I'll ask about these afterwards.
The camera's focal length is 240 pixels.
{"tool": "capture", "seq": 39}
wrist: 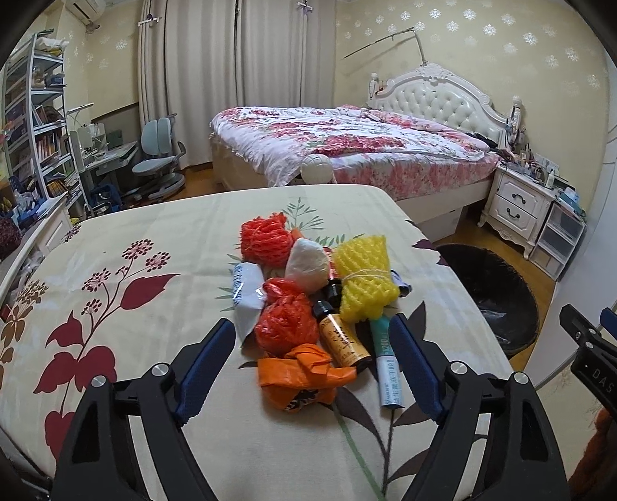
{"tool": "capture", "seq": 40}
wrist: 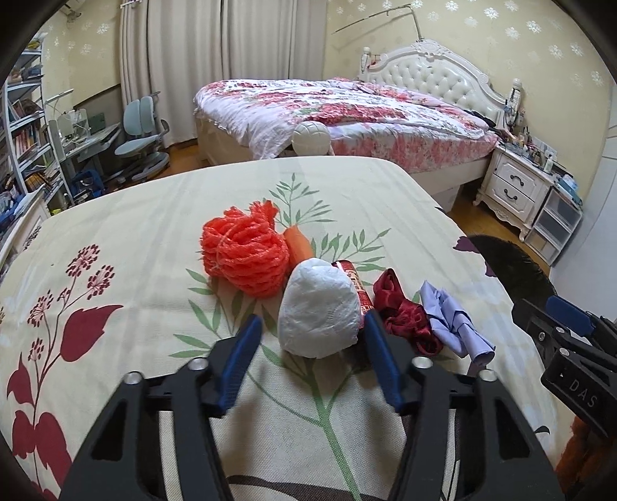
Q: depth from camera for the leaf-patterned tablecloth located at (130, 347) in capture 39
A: 0.18 metres
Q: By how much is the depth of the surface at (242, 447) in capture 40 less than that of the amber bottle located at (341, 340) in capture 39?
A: 0.09 metres
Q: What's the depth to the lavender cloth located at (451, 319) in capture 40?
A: 0.12 metres
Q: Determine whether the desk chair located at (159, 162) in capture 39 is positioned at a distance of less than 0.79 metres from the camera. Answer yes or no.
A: No
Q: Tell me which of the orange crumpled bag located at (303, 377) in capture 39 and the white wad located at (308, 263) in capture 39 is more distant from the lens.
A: The white wad
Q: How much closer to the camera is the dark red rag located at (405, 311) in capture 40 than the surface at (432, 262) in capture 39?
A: 0.16 metres
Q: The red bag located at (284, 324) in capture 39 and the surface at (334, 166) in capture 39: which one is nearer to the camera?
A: The red bag located at (284, 324) in capture 39
